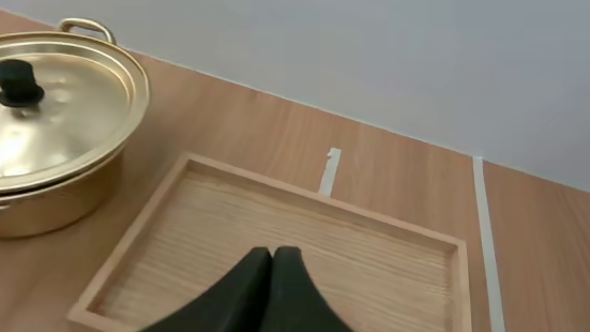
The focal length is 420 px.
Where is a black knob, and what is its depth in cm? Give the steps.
Pixel: (20, 92)
Opposite edges: (12, 59), (23, 106)
Size in pixels = √((23 − 12)² + (106 − 59)²) = 48 px
Physical size ≈ 3.2 cm
Distance from the camera = focal length × physical size ÷ size in pixels = 420 × 3.2 ÷ 48 = 28.0 cm
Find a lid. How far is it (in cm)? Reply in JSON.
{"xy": [63, 95], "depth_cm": 30.5}
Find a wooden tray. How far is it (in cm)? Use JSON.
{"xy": [394, 276], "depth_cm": 33.8}
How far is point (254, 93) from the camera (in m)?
0.484
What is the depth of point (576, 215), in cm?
45.4
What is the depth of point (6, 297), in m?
0.271
